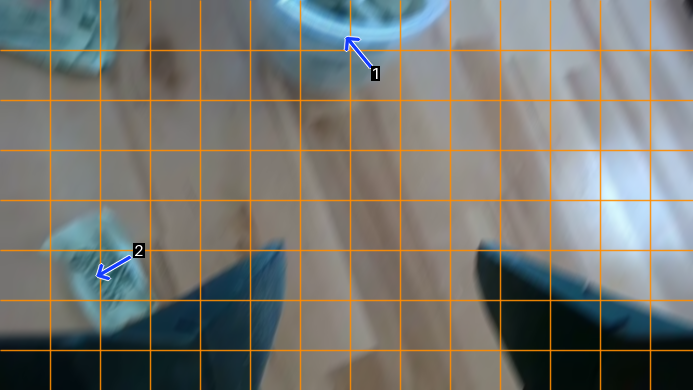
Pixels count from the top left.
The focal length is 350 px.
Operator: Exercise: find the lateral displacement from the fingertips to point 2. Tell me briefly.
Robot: From here, 13.9 cm to the left.
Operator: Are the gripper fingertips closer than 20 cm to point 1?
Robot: Yes.
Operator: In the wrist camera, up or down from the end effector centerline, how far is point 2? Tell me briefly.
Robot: 4.3 cm down in the tool frame.
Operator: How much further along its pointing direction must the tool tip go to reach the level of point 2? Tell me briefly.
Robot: Still 5.5 cm.
